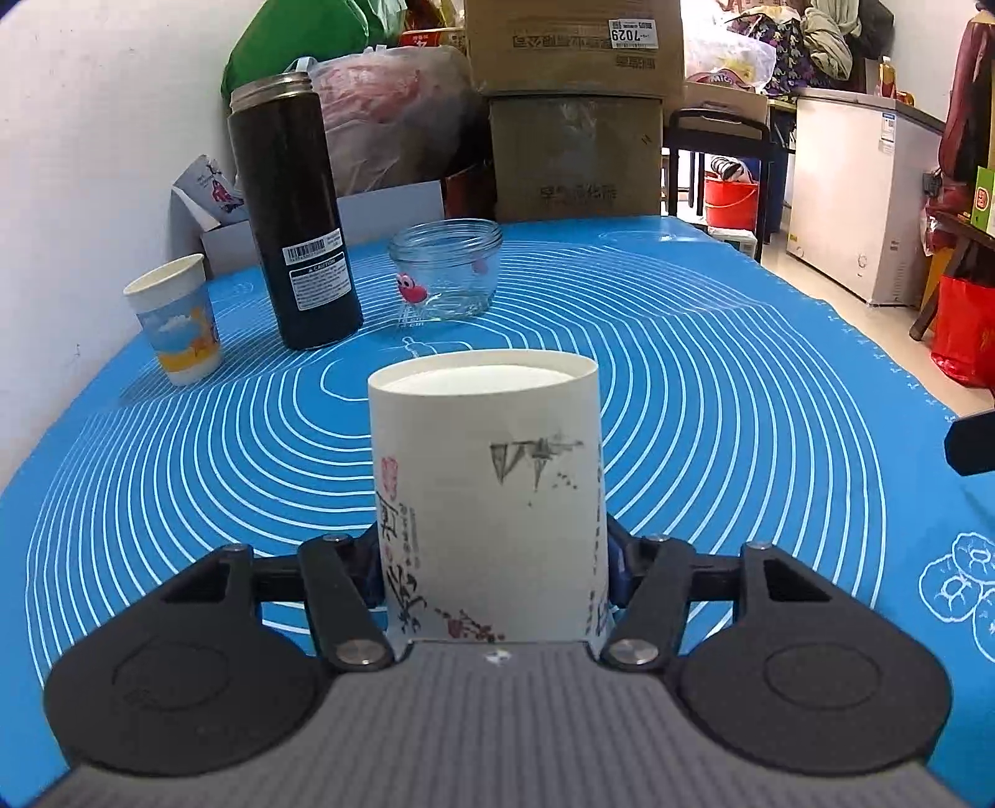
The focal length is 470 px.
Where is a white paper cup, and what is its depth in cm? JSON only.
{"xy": [485, 441], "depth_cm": 8.3}
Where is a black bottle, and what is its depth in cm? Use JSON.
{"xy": [274, 124], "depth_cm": 23.0}
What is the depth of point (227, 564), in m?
0.080
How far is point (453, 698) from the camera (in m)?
0.050
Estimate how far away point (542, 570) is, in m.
0.088
